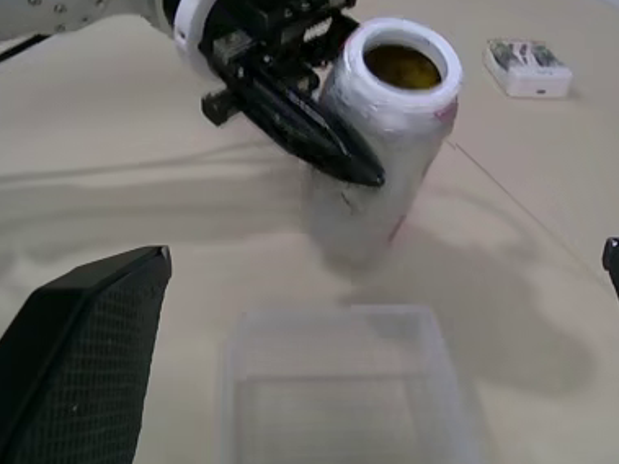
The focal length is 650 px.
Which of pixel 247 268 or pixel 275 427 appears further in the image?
pixel 247 268

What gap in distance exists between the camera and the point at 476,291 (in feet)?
1.276

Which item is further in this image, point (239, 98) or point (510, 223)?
point (510, 223)

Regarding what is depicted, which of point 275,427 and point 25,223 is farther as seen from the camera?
point 25,223

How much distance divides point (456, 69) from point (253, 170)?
0.703ft

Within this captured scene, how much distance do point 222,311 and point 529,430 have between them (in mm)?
173

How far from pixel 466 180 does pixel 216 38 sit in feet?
0.814

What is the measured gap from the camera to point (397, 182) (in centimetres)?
29.8

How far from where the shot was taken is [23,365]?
0.067 m

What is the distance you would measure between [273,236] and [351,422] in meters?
0.138

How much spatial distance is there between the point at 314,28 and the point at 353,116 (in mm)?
79

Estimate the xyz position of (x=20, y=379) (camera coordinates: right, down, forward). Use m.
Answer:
(-0.028, 0.014, 0.065)

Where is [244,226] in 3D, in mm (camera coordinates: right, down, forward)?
(-42, -4, 417)

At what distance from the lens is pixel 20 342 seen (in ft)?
0.229

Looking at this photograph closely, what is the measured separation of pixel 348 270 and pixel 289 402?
0.100 meters

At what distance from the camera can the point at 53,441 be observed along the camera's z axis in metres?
0.065

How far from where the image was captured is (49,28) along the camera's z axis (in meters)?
0.319

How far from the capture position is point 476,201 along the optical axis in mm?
455

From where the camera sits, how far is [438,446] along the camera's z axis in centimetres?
30.9

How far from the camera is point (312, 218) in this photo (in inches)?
14.14

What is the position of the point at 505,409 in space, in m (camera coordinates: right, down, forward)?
(0.100, 0.090, 0.327)
